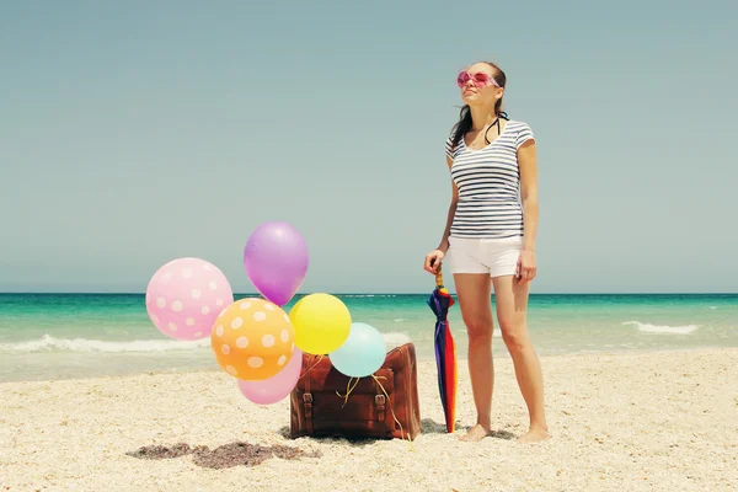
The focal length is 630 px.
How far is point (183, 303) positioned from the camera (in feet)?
10.6

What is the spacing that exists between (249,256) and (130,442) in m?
1.66

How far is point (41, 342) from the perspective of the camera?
1331cm

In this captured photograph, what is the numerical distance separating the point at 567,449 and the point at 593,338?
11.2 meters

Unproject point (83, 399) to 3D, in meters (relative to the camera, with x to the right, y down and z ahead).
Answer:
(-2.62, 1.41, 5.77)

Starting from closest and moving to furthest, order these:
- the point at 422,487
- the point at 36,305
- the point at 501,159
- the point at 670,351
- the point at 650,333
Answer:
the point at 422,487, the point at 501,159, the point at 670,351, the point at 650,333, the point at 36,305

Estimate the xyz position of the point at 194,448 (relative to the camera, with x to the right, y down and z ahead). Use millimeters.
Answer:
(-1073, 1247, 3871)

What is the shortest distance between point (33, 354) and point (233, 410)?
7260mm

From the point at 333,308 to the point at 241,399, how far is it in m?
2.70

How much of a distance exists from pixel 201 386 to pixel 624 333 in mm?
12342

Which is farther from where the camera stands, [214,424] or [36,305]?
[36,305]

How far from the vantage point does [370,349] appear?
364cm

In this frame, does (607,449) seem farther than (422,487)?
Yes

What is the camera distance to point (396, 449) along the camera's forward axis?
366 cm

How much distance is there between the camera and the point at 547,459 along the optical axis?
341 centimetres

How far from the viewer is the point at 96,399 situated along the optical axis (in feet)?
18.9

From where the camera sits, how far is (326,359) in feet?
13.1

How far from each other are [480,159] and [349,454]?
73.9 inches

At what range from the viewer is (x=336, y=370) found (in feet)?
12.9

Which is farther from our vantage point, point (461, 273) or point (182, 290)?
point (461, 273)

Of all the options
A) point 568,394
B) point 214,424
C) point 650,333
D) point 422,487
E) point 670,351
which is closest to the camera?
point 422,487

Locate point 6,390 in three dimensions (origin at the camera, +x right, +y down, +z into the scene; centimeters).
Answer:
(-366, 146, 635)

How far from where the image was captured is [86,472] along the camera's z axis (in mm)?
3355
